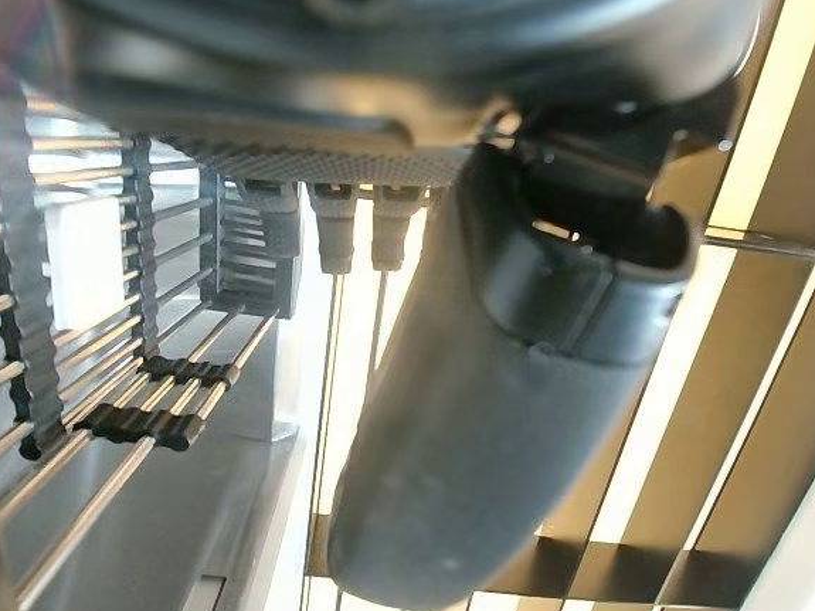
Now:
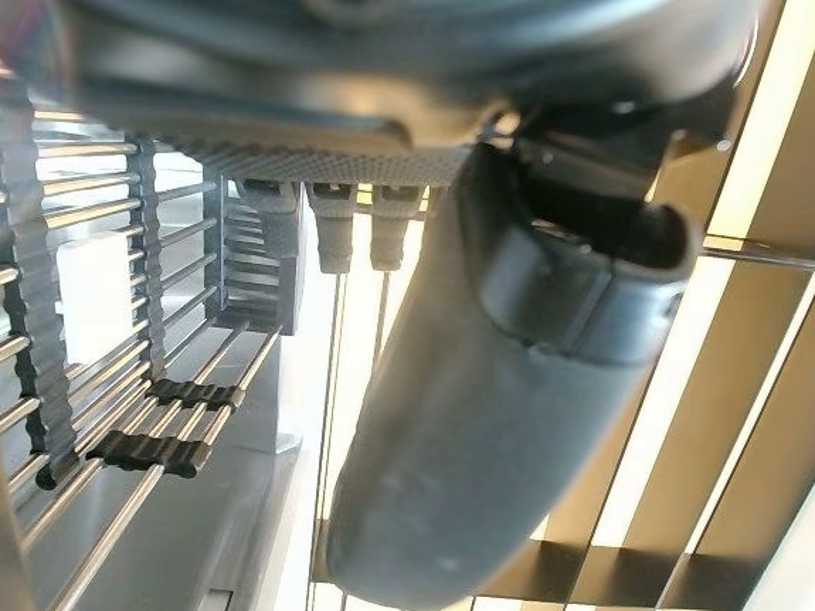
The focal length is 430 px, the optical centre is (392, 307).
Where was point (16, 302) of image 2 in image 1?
[0, 259]
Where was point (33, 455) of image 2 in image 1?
[16, 423]
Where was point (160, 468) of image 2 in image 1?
[151, 440]
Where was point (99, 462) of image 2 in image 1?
[87, 434]
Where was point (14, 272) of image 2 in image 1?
out of view
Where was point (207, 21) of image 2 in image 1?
on the gripper
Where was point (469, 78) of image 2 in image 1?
on the gripper
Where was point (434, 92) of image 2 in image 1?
on the gripper
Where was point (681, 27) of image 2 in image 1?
on the gripper
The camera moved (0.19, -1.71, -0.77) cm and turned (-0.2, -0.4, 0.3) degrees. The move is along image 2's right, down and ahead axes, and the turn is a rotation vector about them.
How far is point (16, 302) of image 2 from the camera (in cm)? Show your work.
Same point in image 1: (0, 259)
Lens distortion: small
With the camera's turn undone = (0, 259) rotated by (0.2, 0.4, -0.3) degrees = (5, 260)
Disparity in y = 260 - 302 = -42 px
Pixels from centre = 260 - 307 = -47 px
Depth = (focal length · move down - pixels from centre · move ahead) / disparity = (430 · (-1.71) - (-47) · (-0.77)) / (-42) = (-735.3 - 36.19) / (-42) = -771.49 / (-42) = 18.4 cm
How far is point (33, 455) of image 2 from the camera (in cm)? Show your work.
Same point in image 1: (16, 423)
Lens distortion: small
With the camera's turn undone = (16, 423) rotated by (0.2, 0.4, -0.3) degrees = (22, 423)
Disparity in y = 423 - 455 = -32 px
Pixels from centre = 423 - 307 = 116 px
Depth = (focal length · move down - pixels from centre · move ahead) / disparity = (430 · (-1.71) - 116 · (-0.77)) / (-32) = (-735.3 - (-89.32)) / (-32) = -645.98 / (-32) = 20.2 cm
